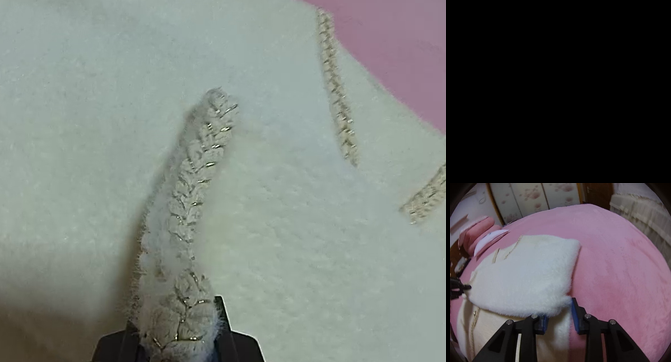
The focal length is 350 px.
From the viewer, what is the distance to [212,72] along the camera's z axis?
19.6 cm

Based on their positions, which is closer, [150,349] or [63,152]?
[150,349]

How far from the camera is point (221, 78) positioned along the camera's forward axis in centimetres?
19.5

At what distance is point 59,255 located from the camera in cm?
13.0

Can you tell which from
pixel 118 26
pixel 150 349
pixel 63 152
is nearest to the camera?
pixel 150 349

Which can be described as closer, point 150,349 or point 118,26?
point 150,349

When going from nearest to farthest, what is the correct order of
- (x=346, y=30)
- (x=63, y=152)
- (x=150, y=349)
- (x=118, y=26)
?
(x=150, y=349), (x=63, y=152), (x=118, y=26), (x=346, y=30)

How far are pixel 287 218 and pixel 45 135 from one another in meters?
0.123

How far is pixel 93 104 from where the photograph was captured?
163 mm

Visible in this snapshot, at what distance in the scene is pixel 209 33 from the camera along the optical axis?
0.703 feet

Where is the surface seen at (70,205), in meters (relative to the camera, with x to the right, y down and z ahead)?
(-0.066, 0.010, 0.140)

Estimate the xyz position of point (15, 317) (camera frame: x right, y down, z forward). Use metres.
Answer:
(-0.085, 0.055, 0.116)

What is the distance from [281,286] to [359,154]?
114mm

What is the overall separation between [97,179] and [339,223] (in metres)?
0.124

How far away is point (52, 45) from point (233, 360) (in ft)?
0.607

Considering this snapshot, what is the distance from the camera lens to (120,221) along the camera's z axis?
0.466ft

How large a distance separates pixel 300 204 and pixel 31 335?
0.139 meters

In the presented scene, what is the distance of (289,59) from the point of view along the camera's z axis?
23.1cm

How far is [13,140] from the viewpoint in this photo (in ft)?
0.466

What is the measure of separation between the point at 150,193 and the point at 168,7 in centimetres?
14.3

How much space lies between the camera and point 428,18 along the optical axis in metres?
0.444

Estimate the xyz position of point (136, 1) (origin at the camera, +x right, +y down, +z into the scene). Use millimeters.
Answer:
(-54, -124, 209)
